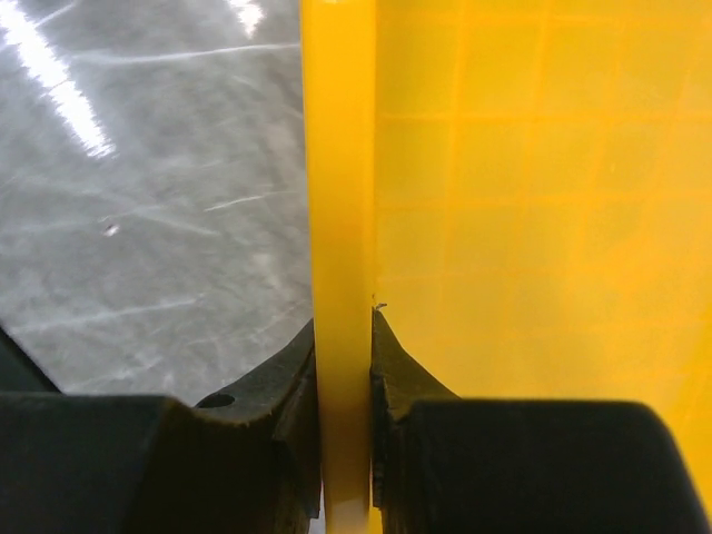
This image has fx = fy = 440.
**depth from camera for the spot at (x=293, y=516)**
7.9 cm

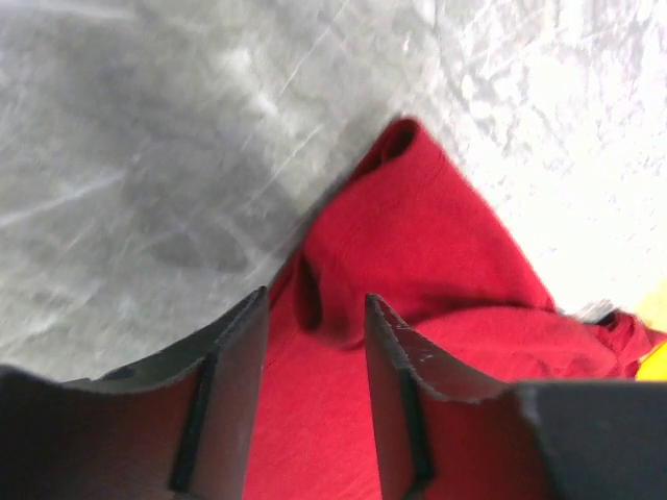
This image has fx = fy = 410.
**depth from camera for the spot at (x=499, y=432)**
3.5 cm

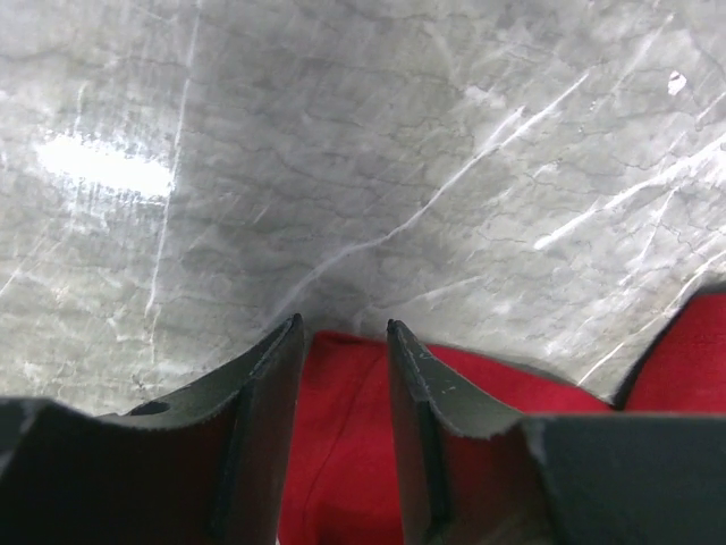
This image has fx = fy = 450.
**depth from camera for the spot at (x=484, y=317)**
17.0 cm

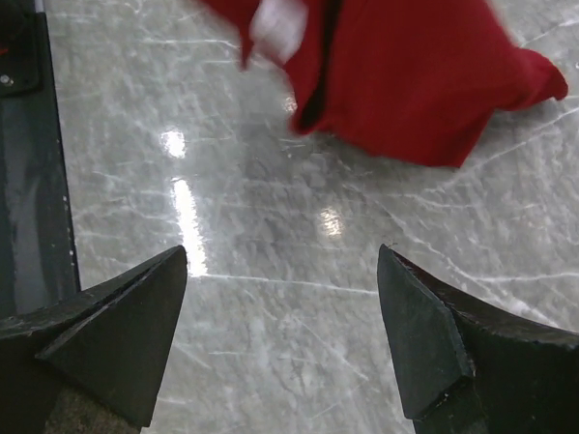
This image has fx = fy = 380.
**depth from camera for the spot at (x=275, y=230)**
41.0 cm

